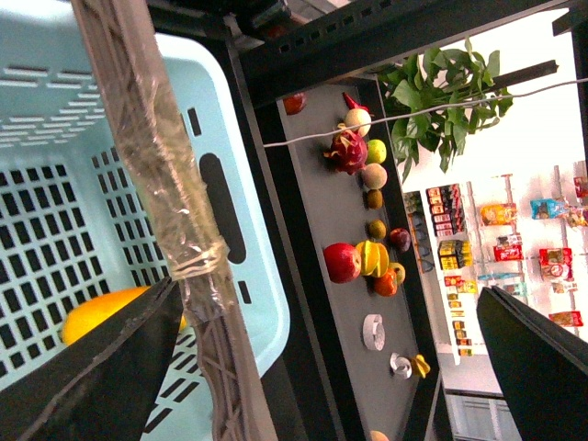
Input: Range to point 74,348 in m?
Output: Maybe 0.068 metres.
Input: I need to know which is nearer the camera, point 217,407 or point 71,275.
Output: It looks like point 217,407 is nearer.
Input: Can you measure point 74,348 to point 537,407 in m?
Output: Straight line: 0.095 metres.
Input: In this picture, how far from the camera is point 537,407 in m?
Output: Estimated at 0.078 metres.
Input: Check whether the distance from the camera to point 237,210 is below 0.2 metres.
Output: no
Input: Distance of point 130,378 from the lens in m?
Output: Looks like 0.074 metres.
